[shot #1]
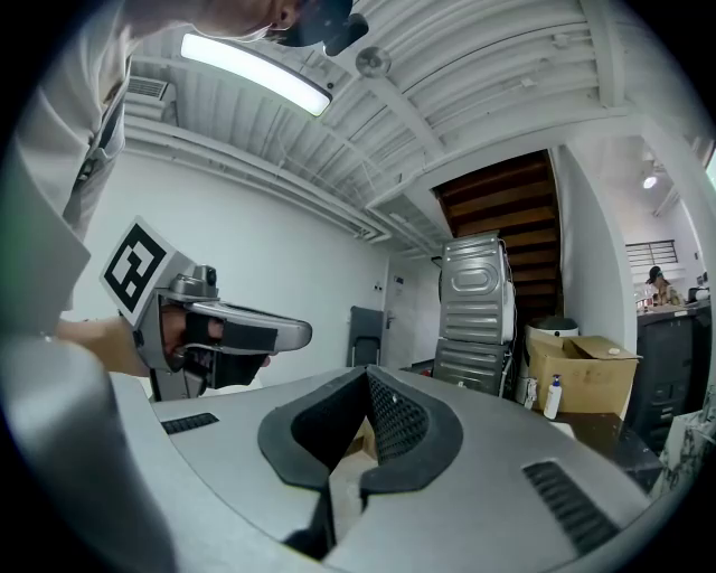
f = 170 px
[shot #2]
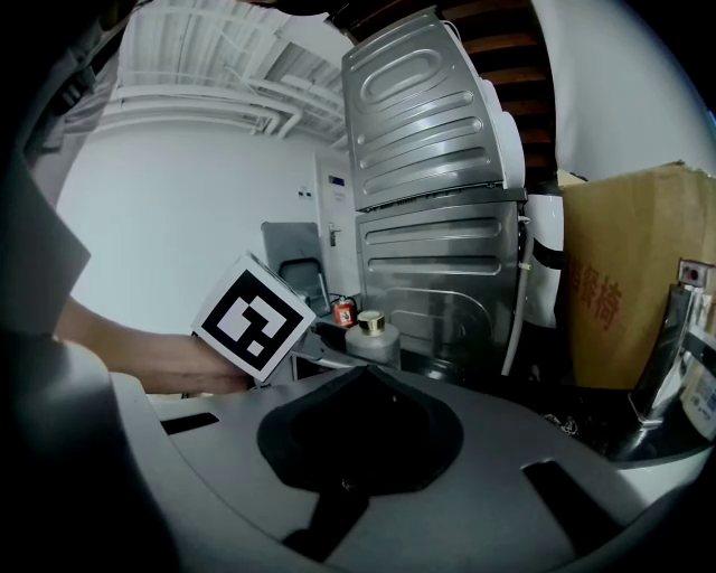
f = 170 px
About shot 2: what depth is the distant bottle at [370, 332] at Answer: 0.18 m
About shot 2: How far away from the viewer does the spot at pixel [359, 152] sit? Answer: 0.50 m
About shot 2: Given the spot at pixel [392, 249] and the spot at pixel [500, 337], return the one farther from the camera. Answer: The spot at pixel [392, 249]
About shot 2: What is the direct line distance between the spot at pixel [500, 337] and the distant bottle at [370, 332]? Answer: 0.41 m
